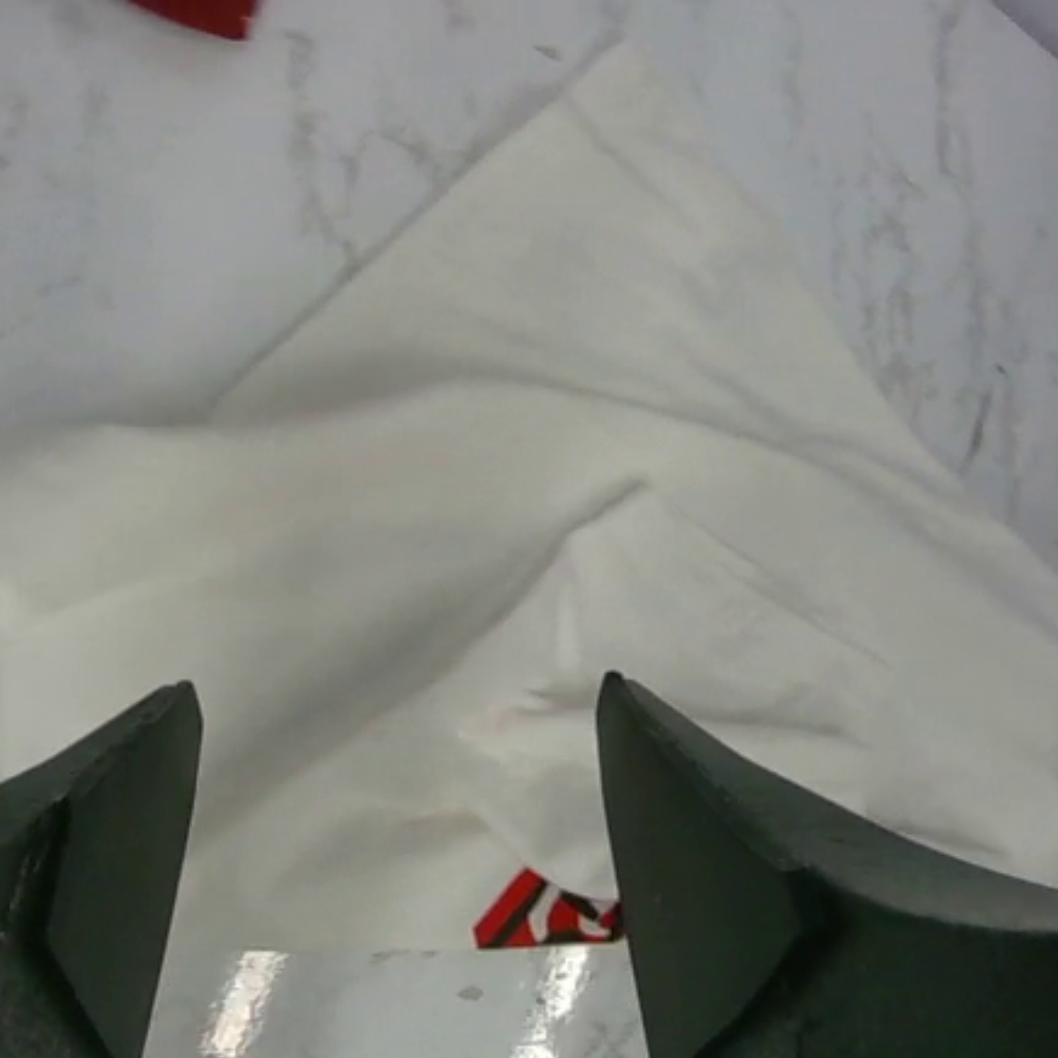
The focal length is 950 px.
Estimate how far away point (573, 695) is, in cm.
42.0
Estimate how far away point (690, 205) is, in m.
0.434
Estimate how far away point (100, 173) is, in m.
0.349
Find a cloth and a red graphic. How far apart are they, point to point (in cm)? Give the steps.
Cloth: at (576, 442), depth: about 41.7 cm
Red graphic: at (532, 911), depth: about 41.5 cm
Difference in the image plane: about 20.6 cm
Depth difference = 41.7 - 41.5 = 0.2 cm
Total distance = sqrt(difference in the image plane^2 + depth difference^2) = sqrt(20.6^2 + 0.2^2) = 20.6 cm
